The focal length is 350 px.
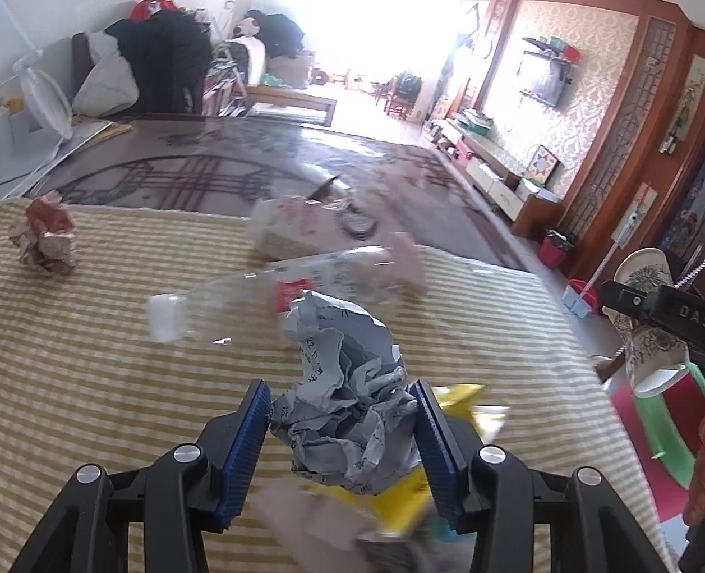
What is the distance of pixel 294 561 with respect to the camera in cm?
13.7

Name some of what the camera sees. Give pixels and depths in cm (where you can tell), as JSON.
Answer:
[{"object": "paper wad", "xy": [345, 403], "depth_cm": 9.5}, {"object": "table", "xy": [31, 375]}, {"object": "pink carton", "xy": [295, 229], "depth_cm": 27.2}, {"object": "bottle", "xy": [272, 297], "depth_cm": 20.8}]

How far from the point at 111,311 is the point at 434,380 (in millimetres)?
258

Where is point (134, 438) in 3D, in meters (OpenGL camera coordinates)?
(-0.128, -0.088, -0.160)

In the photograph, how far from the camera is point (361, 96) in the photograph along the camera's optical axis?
4577 mm

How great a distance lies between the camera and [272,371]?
0.739 ft

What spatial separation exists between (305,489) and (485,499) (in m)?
0.139

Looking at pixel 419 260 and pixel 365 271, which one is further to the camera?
pixel 419 260

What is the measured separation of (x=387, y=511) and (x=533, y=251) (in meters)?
2.649

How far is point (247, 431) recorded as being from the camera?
8.4 centimetres

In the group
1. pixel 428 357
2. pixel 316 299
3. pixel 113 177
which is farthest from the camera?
pixel 113 177

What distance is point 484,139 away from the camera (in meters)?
3.211

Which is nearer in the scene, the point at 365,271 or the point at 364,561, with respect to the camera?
the point at 364,561

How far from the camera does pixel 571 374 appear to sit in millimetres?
302

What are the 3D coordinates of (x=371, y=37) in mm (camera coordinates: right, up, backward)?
(296, 3437, -3880)

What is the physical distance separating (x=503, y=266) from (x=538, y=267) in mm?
2100

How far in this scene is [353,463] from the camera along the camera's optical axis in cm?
8.5

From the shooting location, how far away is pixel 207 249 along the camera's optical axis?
301 mm
